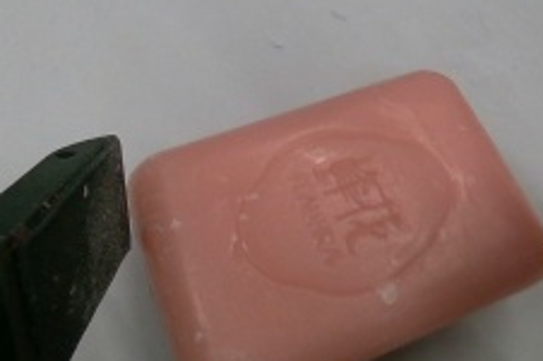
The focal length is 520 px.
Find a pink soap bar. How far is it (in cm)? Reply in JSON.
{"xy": [337, 225], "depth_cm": 8.9}
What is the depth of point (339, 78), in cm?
15.1
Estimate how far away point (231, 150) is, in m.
0.09
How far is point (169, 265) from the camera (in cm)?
8.7
